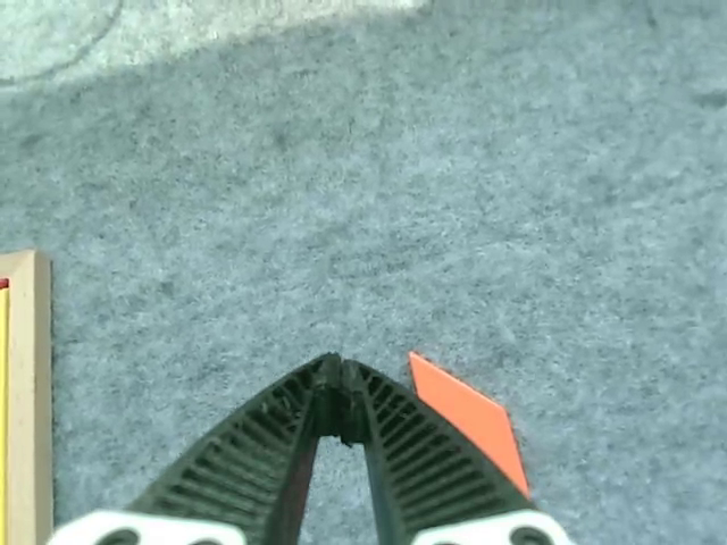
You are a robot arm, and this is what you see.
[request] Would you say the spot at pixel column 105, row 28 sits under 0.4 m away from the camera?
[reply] Yep
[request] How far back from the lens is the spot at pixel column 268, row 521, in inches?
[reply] 3.1 in
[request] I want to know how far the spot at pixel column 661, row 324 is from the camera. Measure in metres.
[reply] 0.170 m
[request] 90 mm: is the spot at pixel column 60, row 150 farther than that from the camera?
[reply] Yep
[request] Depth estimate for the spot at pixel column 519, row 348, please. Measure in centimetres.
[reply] 17.1 cm
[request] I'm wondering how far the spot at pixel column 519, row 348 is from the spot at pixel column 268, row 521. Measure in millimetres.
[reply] 114 mm
